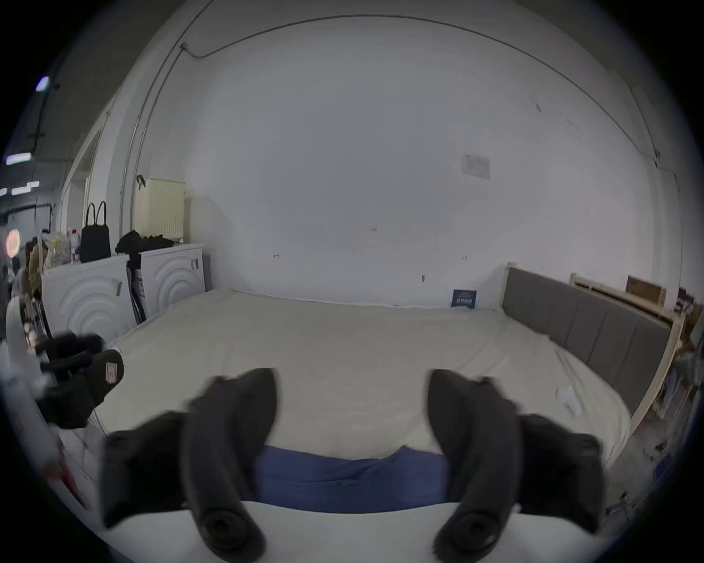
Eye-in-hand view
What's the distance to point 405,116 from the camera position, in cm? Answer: Around 108.2 cm.
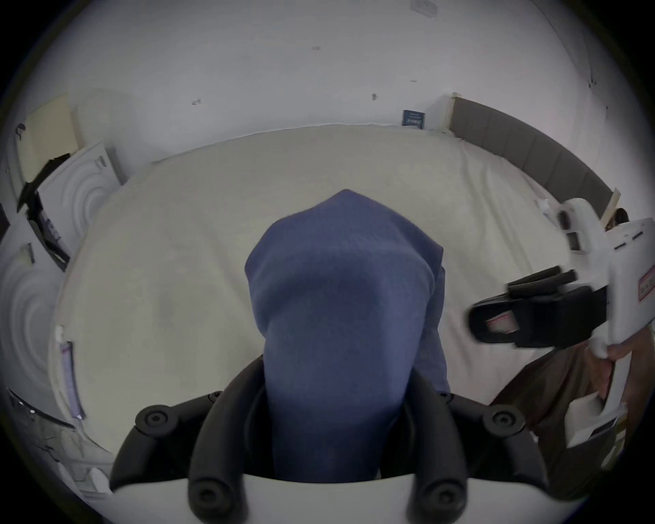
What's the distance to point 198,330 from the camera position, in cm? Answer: Around 19.3 cm.
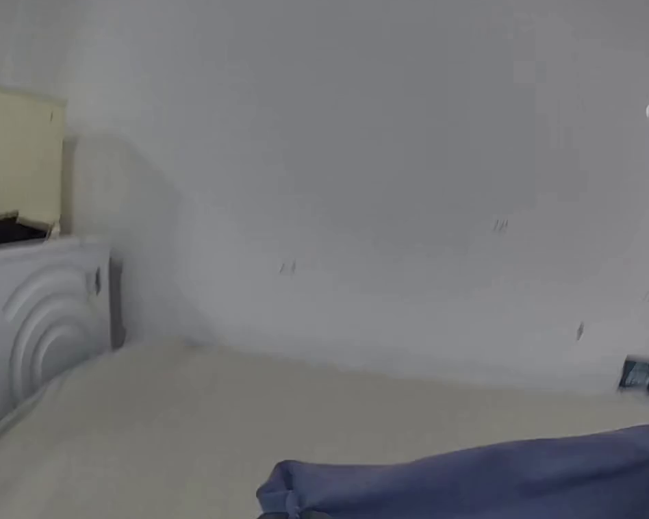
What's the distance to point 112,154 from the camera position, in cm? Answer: Around 131.0 cm.
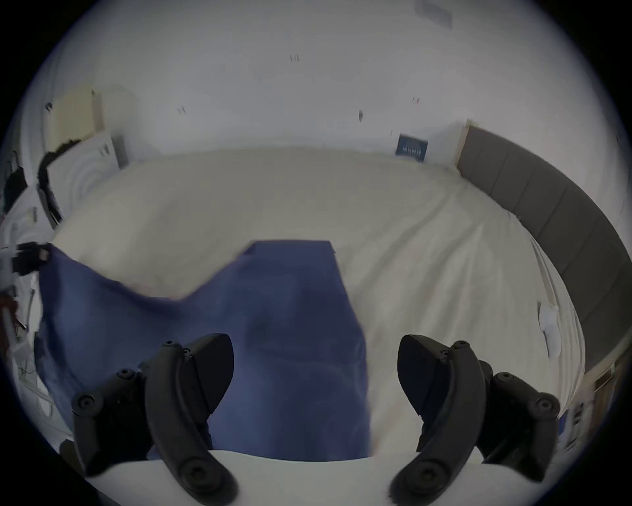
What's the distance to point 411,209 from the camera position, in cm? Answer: Around 38.7 cm.
